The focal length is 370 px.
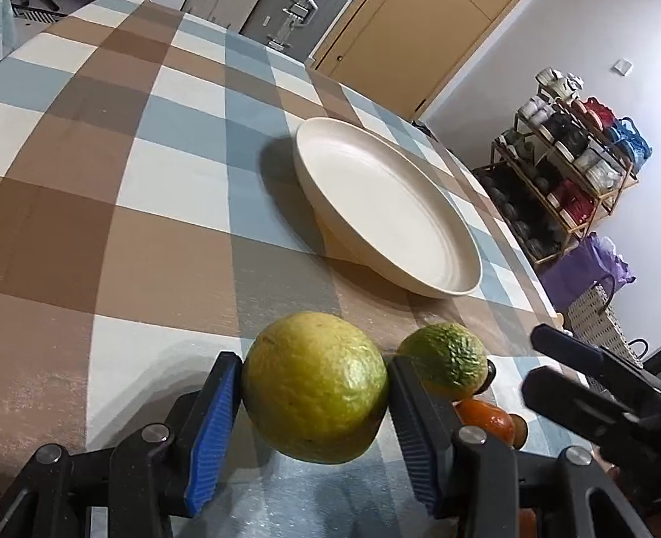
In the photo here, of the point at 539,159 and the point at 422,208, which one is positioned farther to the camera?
the point at 539,159

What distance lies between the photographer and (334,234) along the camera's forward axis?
259 millimetres

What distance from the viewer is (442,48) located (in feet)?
7.204

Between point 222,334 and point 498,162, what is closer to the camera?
point 222,334

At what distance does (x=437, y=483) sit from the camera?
0.068m

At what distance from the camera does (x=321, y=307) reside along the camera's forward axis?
20.9 centimetres

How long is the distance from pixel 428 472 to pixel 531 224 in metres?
1.864

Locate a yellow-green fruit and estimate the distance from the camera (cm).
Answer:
(313, 386), 10.0 cm

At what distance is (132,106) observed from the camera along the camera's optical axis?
219 mm

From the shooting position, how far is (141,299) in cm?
14.5

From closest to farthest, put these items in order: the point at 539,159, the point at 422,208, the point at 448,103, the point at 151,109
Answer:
the point at 151,109 < the point at 422,208 < the point at 539,159 < the point at 448,103

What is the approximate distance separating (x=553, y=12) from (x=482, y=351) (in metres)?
2.787

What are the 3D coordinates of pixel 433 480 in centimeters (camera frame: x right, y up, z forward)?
(2.3, -4.6, 7.0)

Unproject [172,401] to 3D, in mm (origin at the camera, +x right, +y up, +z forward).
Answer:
(-60, -51, 127)

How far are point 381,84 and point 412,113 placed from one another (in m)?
0.378

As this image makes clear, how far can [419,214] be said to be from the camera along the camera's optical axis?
14.51 inches

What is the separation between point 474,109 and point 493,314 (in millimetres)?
2412

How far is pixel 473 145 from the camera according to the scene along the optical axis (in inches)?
89.08
